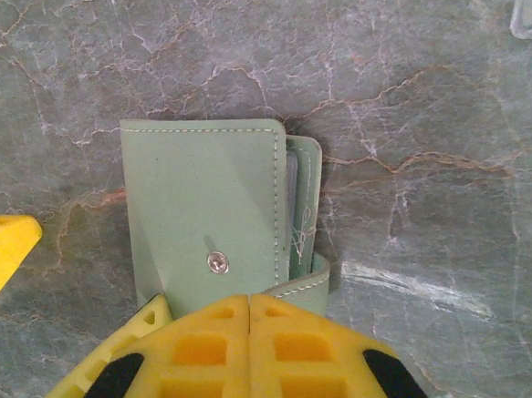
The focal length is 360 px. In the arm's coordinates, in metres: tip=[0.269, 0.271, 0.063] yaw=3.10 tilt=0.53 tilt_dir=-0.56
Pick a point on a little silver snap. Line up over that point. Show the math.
Little silver snap: pixel (218, 261)
Going straight down, the gripper lands at: (293, 262)
Gap right in the picture ~ -0.028 m
Gap up in the picture ~ -0.004 m
Picture right, in the arm's axes = (cos(yaw), sin(yaw)) = (cos(3.10), sin(3.10)) = (-0.999, 0.042)
Picture up, in the arm's axes = (-sin(yaw), cos(yaw)) = (-0.042, -0.999)
Move = gap right * picture right + gap up * picture up = -0.028 * (-0.999, 0.042) + (-0.004) * (-0.042, -0.999) = (0.028, 0.003) m
Target = tip + move = (0.269, 0.271) + (0.028, 0.003) = (0.297, 0.274) m
Length of the move = sqrt(0.028**2 + 0.003**2) = 0.028 m
Lined up already (within 0.02 m)? 0.028 >= 0.02, so no
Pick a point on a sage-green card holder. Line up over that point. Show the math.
Sage-green card holder: pixel (205, 179)
Going straight down, the gripper lands at: (293, 262)
Gap right in the picture ~ -0.031 m
Gap up in the picture ~ 0.027 m
Picture right, in the arm's axes = (cos(yaw), sin(yaw)) = (cos(3.10), sin(3.10)) = (-0.999, 0.042)
Picture up, in the arm's axes = (-sin(yaw), cos(yaw)) = (-0.042, -0.999)
Move = gap right * picture right + gap up * picture up = -0.031 * (-0.999, 0.042) + 0.027 * (-0.042, -0.999) = (0.030, -0.028) m
Target = tip + move = (0.269, 0.271) + (0.030, -0.028) = (0.299, 0.243) m
Length of the move = sqrt(0.030**2 + (-0.028)**2) = 0.041 m
Lined up already (within 0.02 m)? 0.041 >= 0.02, so no
